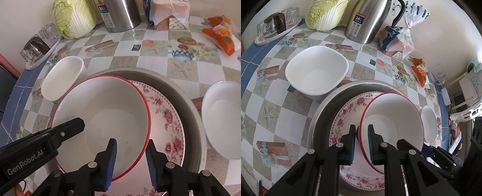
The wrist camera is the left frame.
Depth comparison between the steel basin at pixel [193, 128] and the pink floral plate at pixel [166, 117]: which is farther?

The pink floral plate is the more distant one.

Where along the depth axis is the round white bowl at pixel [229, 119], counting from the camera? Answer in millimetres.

Looks like 139 millimetres.

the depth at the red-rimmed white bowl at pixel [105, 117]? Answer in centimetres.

17.1 centimetres.

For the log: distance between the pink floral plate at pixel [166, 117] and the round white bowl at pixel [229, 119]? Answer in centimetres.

About 12.4 centimetres.

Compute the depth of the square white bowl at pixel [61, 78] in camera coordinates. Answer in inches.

Somewhere near 11.1 inches.

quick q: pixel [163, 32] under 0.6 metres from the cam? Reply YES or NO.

YES

